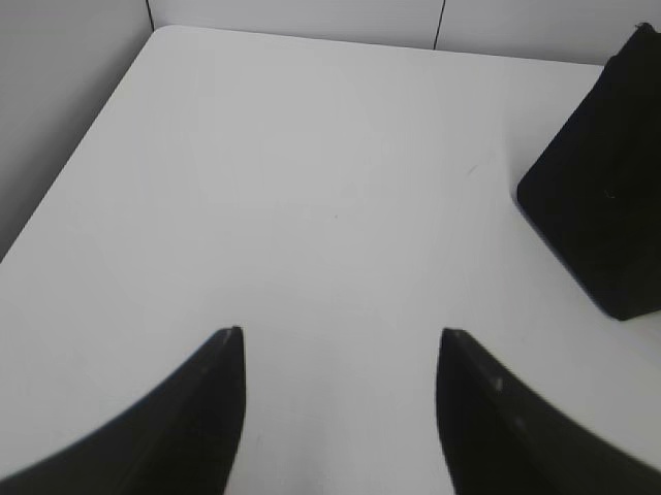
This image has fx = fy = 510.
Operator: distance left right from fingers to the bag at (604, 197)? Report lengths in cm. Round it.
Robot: Right: 21 centimetres.
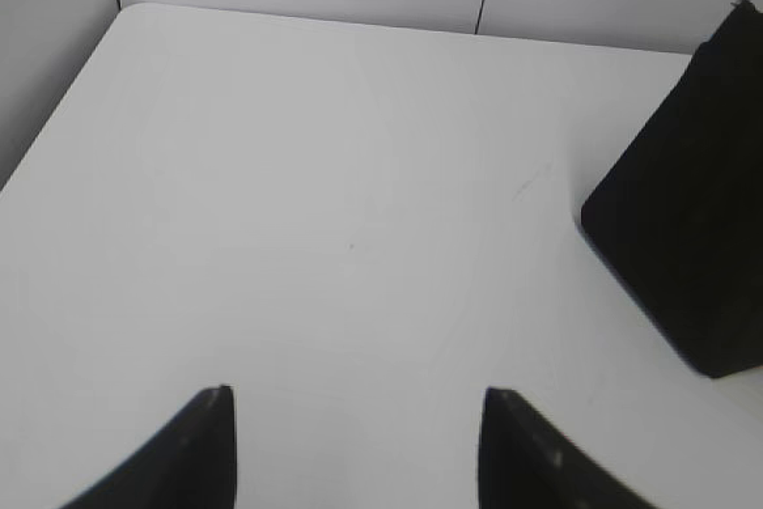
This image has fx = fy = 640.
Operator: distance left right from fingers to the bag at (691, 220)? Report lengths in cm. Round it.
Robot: Right: 21 centimetres.
